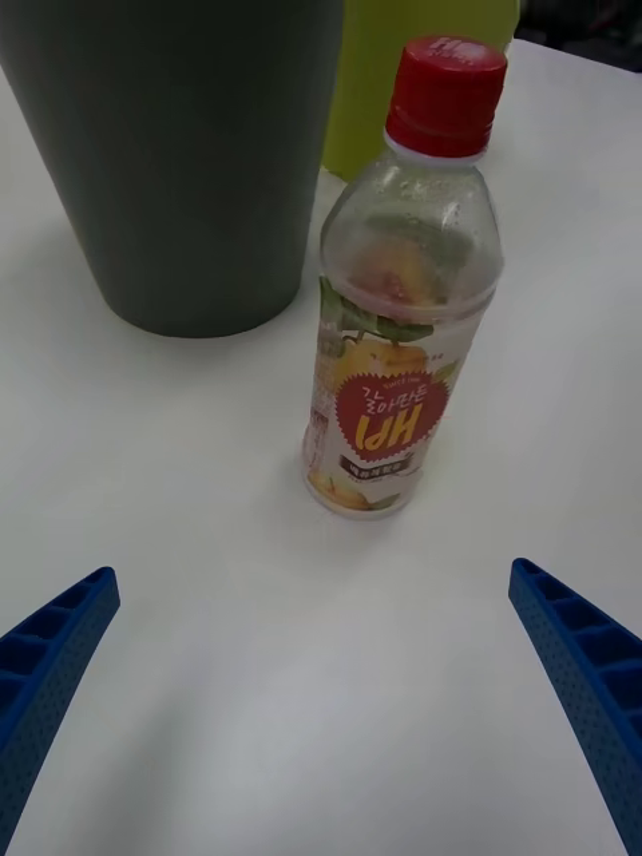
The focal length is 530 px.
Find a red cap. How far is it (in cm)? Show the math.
Pixel: (440, 96)
Opposite edges: (431, 155), (460, 38)
Size in pixels = √((460 - 431)² + (155 - 38)²) = 121 px
Real size ≈ 3.3 cm
Distance = focal length · real size / size in pixels = 530 · 3.3 / 121 = 14.5 cm
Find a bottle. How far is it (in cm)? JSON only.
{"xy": [408, 265], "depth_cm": 17.0}
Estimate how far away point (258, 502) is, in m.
0.290
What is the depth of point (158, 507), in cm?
28.3
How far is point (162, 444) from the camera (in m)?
0.308
